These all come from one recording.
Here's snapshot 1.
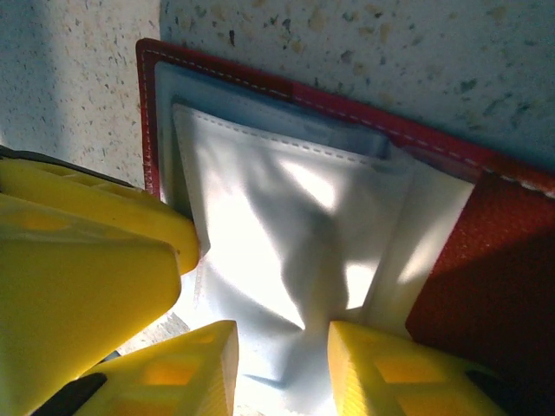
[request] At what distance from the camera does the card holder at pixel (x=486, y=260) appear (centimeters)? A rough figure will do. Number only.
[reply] 6
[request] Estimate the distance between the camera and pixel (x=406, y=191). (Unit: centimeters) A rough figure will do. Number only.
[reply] 7
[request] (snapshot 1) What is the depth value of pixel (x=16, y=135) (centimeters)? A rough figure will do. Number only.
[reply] 25
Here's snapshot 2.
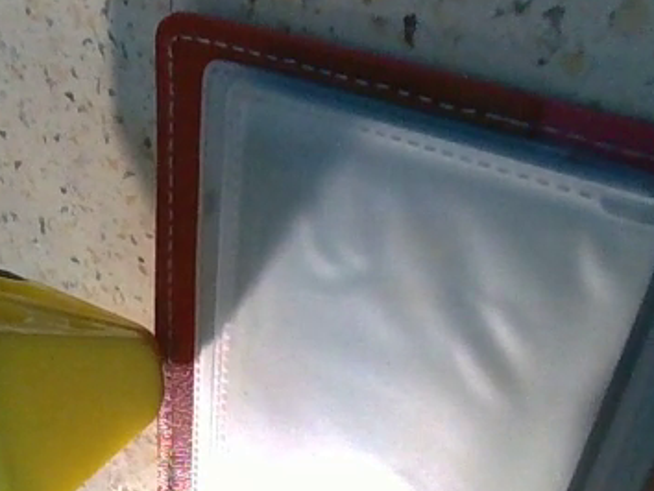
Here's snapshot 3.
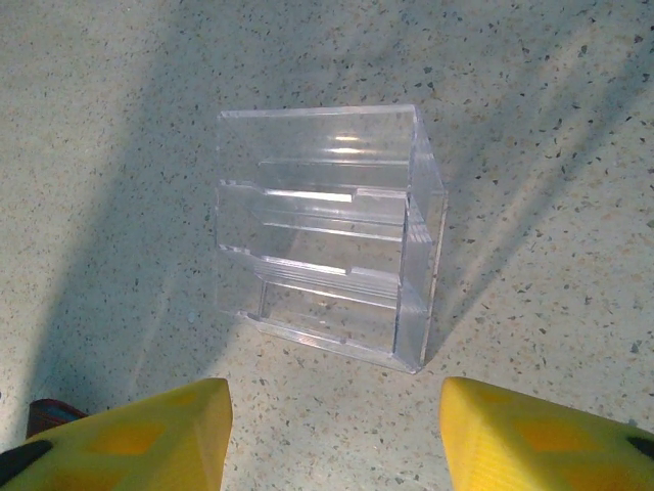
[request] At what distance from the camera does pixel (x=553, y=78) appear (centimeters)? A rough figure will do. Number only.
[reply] 19
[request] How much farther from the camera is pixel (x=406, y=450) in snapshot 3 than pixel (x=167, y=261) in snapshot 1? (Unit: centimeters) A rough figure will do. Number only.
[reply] 13
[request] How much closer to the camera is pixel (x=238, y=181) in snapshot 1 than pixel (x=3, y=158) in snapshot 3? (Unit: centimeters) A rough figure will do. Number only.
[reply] 33
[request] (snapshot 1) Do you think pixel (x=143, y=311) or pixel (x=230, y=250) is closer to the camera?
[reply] pixel (x=143, y=311)
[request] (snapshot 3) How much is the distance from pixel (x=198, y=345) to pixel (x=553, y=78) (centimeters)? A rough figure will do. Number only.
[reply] 26
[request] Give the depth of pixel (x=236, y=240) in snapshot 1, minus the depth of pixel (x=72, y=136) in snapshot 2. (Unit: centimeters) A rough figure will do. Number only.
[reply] -5
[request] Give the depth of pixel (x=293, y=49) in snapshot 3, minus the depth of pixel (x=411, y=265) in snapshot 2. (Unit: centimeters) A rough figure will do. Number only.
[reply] 17
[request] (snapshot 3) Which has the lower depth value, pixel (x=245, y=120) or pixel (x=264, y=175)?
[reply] pixel (x=245, y=120)
